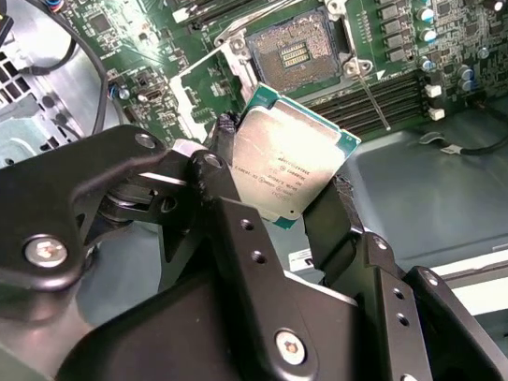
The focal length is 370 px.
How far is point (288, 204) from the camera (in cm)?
15.5
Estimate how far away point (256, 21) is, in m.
0.257
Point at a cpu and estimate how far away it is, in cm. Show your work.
Pixel: (290, 160)
Opposite edges: (240, 121), (323, 187)
Size in pixels = sqrt((323 - 240)**2 + (187 - 121)**2) = 106 px
True size ~ 4.3 cm
Distance = focal length * true size / size in pixels = 370 * 4.3 / 106 = 15.0 cm
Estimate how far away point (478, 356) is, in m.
0.088
